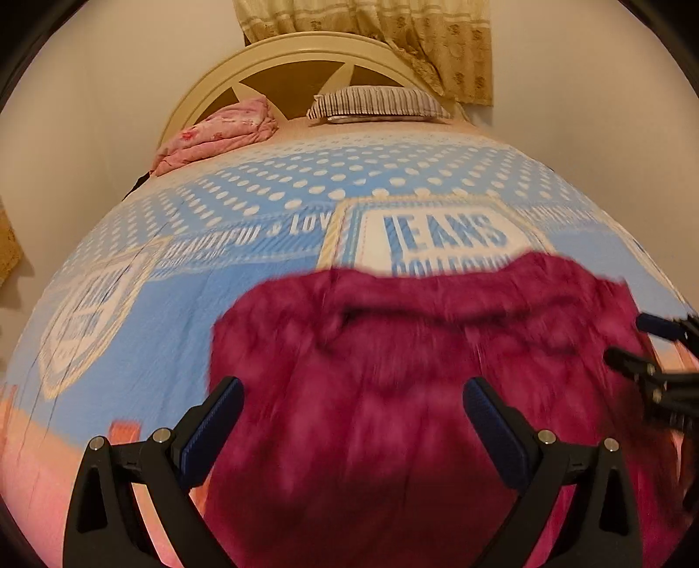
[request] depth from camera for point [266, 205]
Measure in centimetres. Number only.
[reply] 42.5
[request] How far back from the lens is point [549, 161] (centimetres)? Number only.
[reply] 130.7
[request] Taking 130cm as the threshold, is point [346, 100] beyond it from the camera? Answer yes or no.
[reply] No.
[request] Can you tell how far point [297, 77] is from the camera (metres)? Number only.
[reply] 1.023
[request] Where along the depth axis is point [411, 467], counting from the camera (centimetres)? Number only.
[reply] 13.0
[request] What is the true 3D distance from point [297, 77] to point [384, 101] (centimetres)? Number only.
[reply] 52.8
